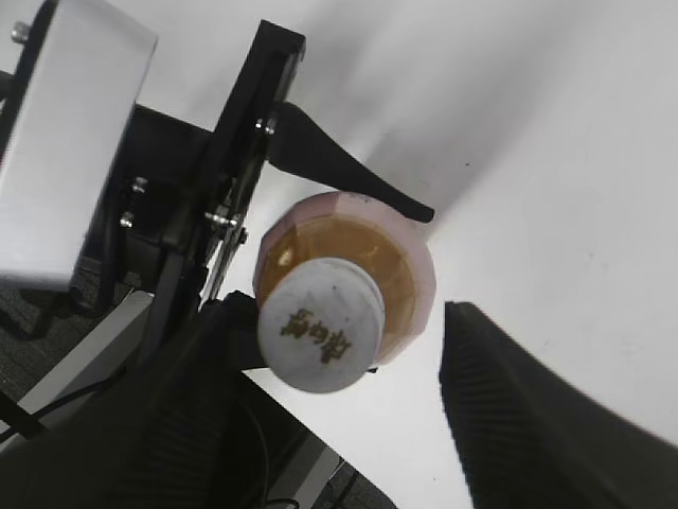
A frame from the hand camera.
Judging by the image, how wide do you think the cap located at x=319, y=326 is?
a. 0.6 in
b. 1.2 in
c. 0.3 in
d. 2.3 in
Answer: b
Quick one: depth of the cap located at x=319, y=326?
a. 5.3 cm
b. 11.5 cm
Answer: b
